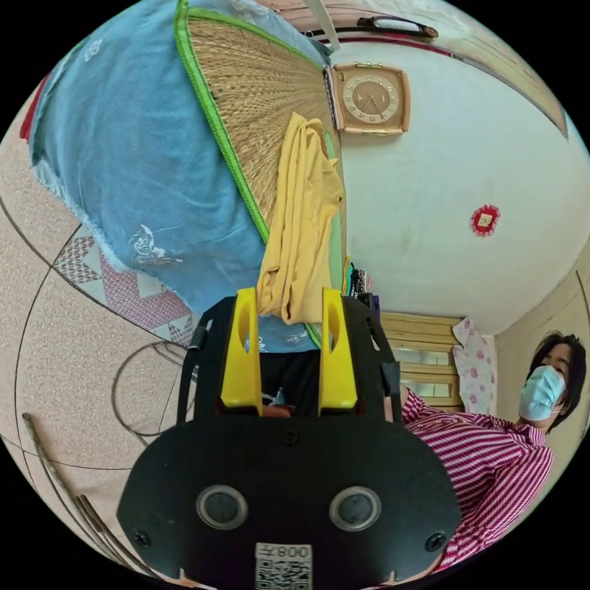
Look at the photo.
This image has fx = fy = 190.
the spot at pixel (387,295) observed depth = 240.3 centimeters
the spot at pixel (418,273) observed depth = 191.9 centimeters
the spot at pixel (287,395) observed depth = 61.7 centimeters
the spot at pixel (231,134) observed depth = 15.3 centimeters
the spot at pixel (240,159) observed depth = 18.1 centimeters
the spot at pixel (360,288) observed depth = 192.5 centimeters
